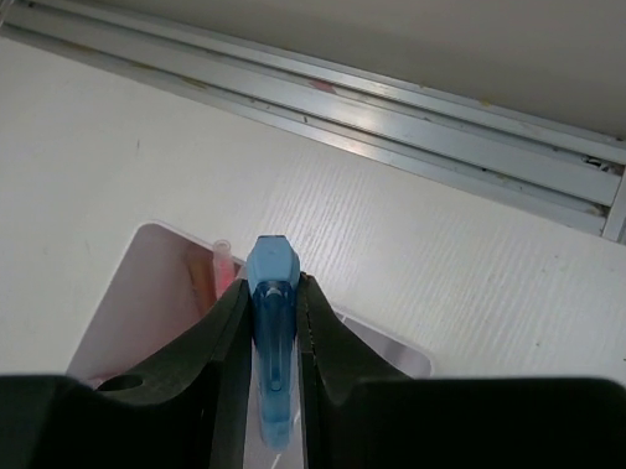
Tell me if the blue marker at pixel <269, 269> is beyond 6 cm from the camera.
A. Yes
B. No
A. Yes
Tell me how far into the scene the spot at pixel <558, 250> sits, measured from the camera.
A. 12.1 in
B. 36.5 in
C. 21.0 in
A. 12.1 in
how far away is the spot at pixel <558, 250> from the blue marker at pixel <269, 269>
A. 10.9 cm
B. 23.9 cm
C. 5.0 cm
B. 23.9 cm
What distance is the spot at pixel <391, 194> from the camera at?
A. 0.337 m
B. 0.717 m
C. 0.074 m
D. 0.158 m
A. 0.337 m
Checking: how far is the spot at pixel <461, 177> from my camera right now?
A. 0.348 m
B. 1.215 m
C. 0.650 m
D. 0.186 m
A. 0.348 m
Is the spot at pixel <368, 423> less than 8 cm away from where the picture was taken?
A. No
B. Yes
B. Yes
